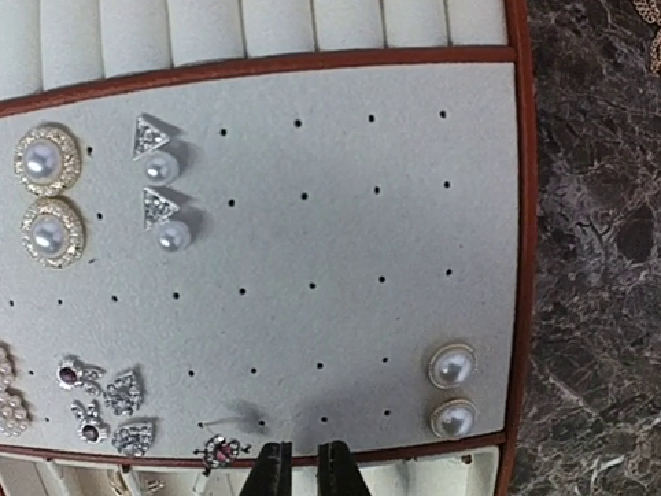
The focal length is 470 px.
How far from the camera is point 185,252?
0.305 ft

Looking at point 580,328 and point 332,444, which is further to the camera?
point 580,328

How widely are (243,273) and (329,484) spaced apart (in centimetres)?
4.5

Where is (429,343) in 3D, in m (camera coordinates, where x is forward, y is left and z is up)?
(0.101, -0.022, -0.021)

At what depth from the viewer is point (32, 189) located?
86 mm

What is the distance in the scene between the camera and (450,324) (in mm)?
100

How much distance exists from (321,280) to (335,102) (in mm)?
36

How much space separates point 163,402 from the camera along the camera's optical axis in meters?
0.101

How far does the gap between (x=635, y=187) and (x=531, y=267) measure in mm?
54

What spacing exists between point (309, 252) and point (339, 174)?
0.66 inches

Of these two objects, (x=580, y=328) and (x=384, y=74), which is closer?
(x=384, y=74)

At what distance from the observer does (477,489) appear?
0.407ft

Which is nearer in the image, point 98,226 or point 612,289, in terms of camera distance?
point 98,226

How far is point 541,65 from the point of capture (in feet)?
0.357

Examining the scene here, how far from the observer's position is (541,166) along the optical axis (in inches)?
4.55

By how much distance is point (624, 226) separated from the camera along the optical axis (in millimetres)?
121

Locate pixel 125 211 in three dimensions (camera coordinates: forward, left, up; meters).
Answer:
(0.090, 0.042, 0.007)

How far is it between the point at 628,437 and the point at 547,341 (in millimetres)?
64

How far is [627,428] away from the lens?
14.0 centimetres

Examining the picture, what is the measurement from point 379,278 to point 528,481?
0.350 feet

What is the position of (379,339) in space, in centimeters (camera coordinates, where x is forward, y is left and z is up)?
(10.0, -1.1, -2.0)
